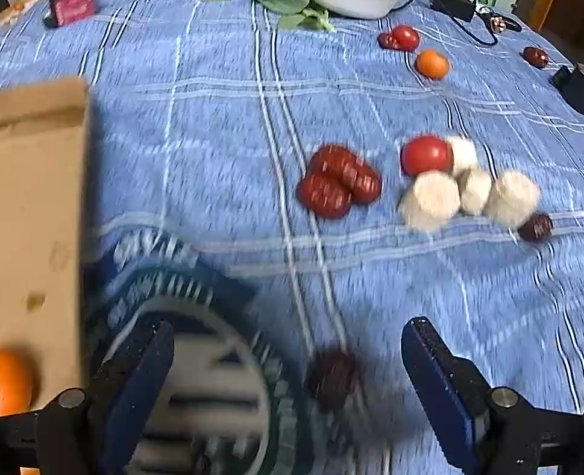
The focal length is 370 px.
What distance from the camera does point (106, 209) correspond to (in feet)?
0.620

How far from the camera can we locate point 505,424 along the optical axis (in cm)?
6.4

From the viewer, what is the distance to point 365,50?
33.4cm

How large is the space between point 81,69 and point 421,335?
325 mm

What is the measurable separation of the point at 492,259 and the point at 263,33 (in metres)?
0.270

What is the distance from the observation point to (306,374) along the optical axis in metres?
0.151

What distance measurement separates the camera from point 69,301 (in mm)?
155

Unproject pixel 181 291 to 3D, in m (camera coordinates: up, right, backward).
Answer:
(-0.023, -0.047, -0.153)

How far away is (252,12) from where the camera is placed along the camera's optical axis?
364 millimetres

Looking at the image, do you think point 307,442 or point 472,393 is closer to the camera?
point 472,393

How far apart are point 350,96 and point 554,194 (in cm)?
19.0

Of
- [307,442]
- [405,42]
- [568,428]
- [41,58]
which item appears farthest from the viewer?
[405,42]

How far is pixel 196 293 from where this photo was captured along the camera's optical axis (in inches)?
6.06

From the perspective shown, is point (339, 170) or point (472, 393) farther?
point (339, 170)

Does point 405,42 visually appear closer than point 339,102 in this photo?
No

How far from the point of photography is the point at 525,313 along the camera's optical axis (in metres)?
0.184

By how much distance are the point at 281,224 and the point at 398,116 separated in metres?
0.146

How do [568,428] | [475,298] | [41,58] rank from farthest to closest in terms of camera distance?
1. [41,58]
2. [475,298]
3. [568,428]

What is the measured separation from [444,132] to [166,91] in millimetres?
221

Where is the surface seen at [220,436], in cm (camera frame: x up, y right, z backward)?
(-7.6, -2.7, -12.6)

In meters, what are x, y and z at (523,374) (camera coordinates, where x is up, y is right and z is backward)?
(-0.075, 0.124, -0.161)

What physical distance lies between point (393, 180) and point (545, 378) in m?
0.156

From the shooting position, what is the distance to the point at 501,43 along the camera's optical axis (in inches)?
17.99
